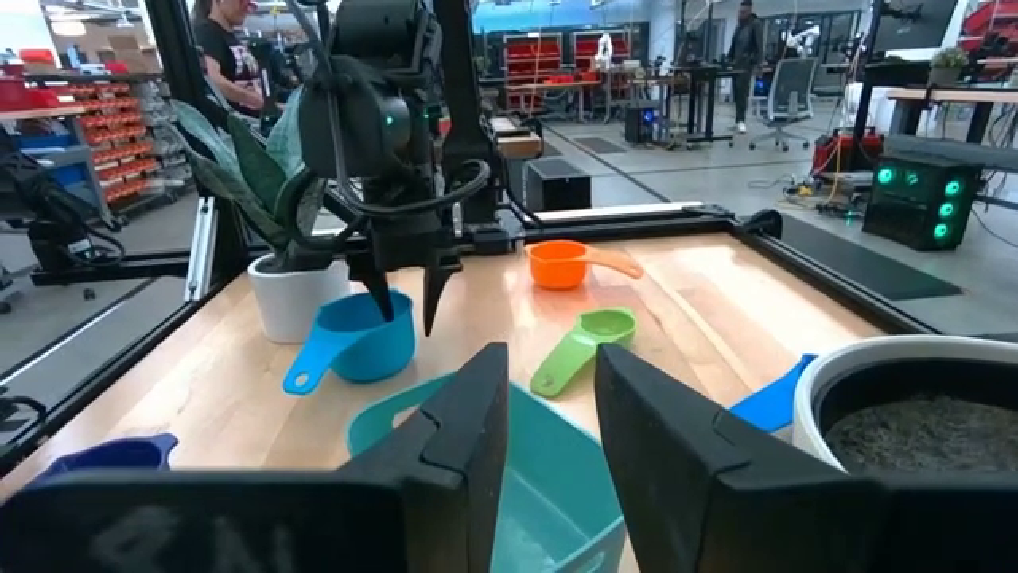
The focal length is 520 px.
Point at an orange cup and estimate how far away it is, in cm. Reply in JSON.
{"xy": [560, 257], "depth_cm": 63.7}
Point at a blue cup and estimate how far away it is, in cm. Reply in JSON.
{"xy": [358, 344], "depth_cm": 42.3}
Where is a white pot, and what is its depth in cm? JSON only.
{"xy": [291, 293], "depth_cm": 49.8}
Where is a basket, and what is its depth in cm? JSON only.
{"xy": [560, 532], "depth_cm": 27.9}
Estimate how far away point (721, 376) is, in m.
0.417
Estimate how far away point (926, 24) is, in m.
3.190
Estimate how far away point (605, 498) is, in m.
0.266
